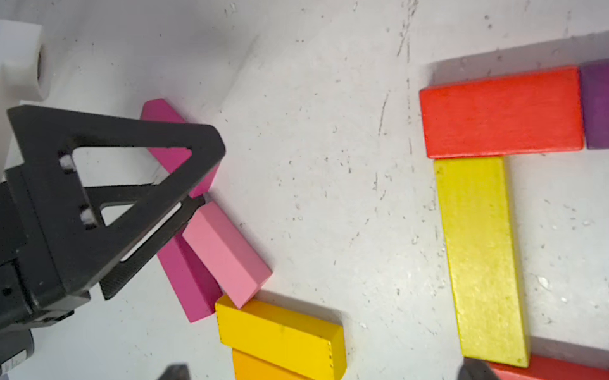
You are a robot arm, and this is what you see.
Prompt: How far off is the long yellow block at pixel 483,262 from whoever took this picture, in centimetres? No need to be exact.
Response: 19 centimeters

Prompt: I want to know how far the red block at pixel 501,112 is from the camera. Use centimetres. No need to be exact.
Response: 16 centimeters

Prompt: If you stretched a string from the long yellow block at pixel 483,262 straight to the red block at pixel 501,112, how long would it be, in centimetres? No need to be exact.
Response: 6 centimeters

Prompt: how far away is point 342,247 from the camera in this shot
Use centimetres. No need to be exact.
Response: 24 centimeters

Prompt: Range to point 272,202, in centimetres? No need to be exact.
Response: 26 centimeters

Prompt: What's the camera's distance to point 377,195, in centimetres? No need to be exact.
Response: 22 centimeters

Prompt: Which has the larger depth value, point 423,73 or point 46,237?
Response: Point 423,73

